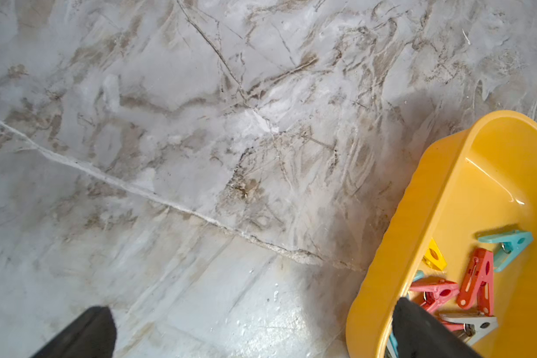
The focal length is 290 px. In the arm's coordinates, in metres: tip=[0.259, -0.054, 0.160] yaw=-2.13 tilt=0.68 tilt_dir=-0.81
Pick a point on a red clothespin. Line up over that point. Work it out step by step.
Red clothespin: pixel (478, 283)
Spot straight below the gripper: (219, 254)
Error right in the picture ≈ 0.237 m
Error up in the picture ≈ -0.028 m
Picture right, in the arm's axes = (cos(yaw), sin(yaw)) = (cos(-2.13), sin(-2.13)) = (-0.531, -0.848)
Picture up, in the arm's axes = (-sin(yaw), cos(yaw)) = (0.848, -0.531)
Move = error right × picture right + error up × picture up = 0.237 × (-0.531, -0.848) + (-0.028) × (0.848, -0.531) = (-0.150, -0.186) m
Goal = tip + move = (0.259, -0.054) + (-0.150, -0.186) = (0.109, -0.240) m
Distance to move = √((-0.150)² + (-0.186)²) = 0.239 m
Already lined up (within 0.02 m)? 0.239 ≥ 0.02, so no
